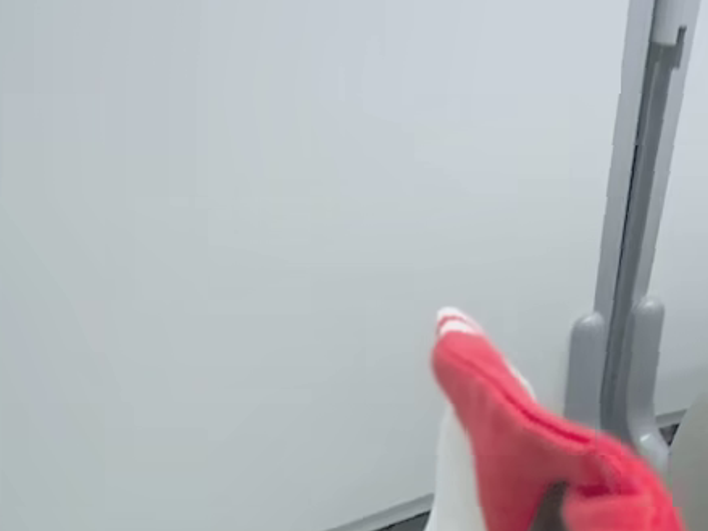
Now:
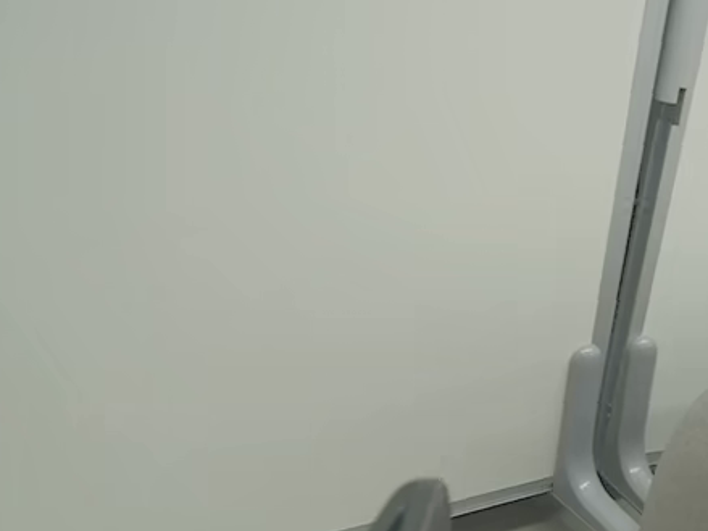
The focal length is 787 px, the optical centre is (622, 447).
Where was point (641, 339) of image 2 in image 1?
[646, 301]
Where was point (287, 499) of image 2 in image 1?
[283, 500]
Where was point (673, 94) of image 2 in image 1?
[671, 35]
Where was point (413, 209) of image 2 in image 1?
[391, 186]
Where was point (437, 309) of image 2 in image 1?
[426, 290]
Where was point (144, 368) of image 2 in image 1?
[115, 383]
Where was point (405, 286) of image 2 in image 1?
[389, 270]
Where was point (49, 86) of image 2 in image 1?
out of view
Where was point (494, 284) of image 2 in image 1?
[485, 259]
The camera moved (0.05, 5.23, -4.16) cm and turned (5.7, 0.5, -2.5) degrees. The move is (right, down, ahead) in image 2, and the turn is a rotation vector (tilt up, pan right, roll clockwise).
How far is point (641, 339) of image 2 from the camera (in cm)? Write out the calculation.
Match in image 1: (646, 301)
Lens distortion: small
Corrected for the turn = (646, 301) rotated by (-5.7, -0.5, 2.5) degrees = (643, 382)
Disparity in y = 382 - 339 = 43 px
Pixels from centre = 382 - 447 = -65 px
Depth = (focal length · move down - pixels from centre · move ahead) / disparity = (787 · 5.23 - (-65) · (-4.16)) / 43 = (4116.01 - 270.4) / 43 = 3845.61 / 43 = 89.4 cm
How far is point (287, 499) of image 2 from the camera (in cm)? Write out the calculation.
Match in image 1: (283, 500)
Lens distortion: small
Corrected for the turn = (283, 500) rotated by (-5.7, -0.5, 2.5) degrees = (267, 564)
Disparity in y = 564 - 499 = 65 px
Pixels from centre = 564 - 447 = 117 px
Depth = (focal length · move down - pixels from centre · move ahead) / disparity = (787 · 5.23 - 117 · (-4.16)) / 65 = (4116.01 - (-486.72)) / 65 = 4602.73 / 65 = 70.8 cm
